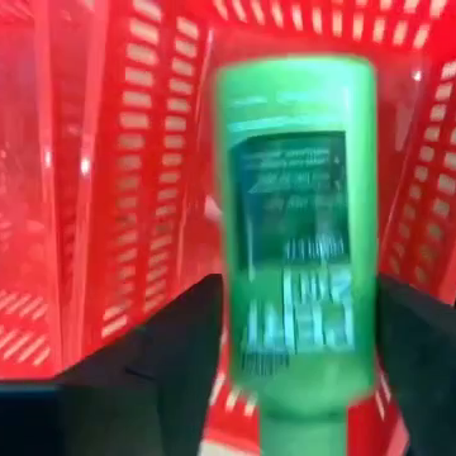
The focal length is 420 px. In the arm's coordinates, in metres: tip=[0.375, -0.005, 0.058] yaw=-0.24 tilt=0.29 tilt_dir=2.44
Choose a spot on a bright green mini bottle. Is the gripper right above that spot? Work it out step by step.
Bright green mini bottle: at (295, 190)
Spot straight below the gripper: (304, 296)
Gap right in the picture: about 0.000 m
Gap up in the picture: about 0.031 m
Picture right, in the arm's axes = (cos(yaw), sin(yaw)) = (cos(-0.24), sin(-0.24)) = (0.971, -0.238)
Picture up, in the arm's axes = (-sin(yaw), cos(yaw)) = (0.238, 0.971)
Move = gap right * picture right + gap up * picture up = 0.000 * (0.971, -0.238) + 0.031 * (0.238, 0.971) = (0.007, 0.030) m
New position = tip + move = (0.375, -0.005) + (0.007, 0.030) = (0.382, 0.025) m
Distance to move = sqrt(0.007^2 + 0.030^2) = 0.031 m
Lined up (within 0.02 m)? 0.031 >= 0.02, so no
